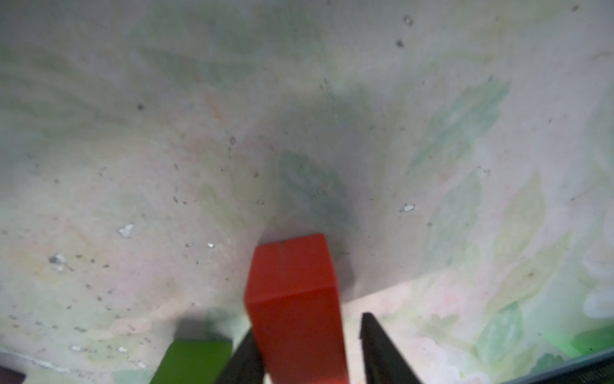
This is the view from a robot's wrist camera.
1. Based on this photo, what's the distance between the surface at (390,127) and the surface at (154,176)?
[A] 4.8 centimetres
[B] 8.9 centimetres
B
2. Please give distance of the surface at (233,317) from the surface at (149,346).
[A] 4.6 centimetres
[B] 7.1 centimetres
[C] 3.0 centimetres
A
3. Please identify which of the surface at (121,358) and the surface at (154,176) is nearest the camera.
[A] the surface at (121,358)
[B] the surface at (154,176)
B
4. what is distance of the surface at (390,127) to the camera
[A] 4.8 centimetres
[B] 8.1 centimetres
B
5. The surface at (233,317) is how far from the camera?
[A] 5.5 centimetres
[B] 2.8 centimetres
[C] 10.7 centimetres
C
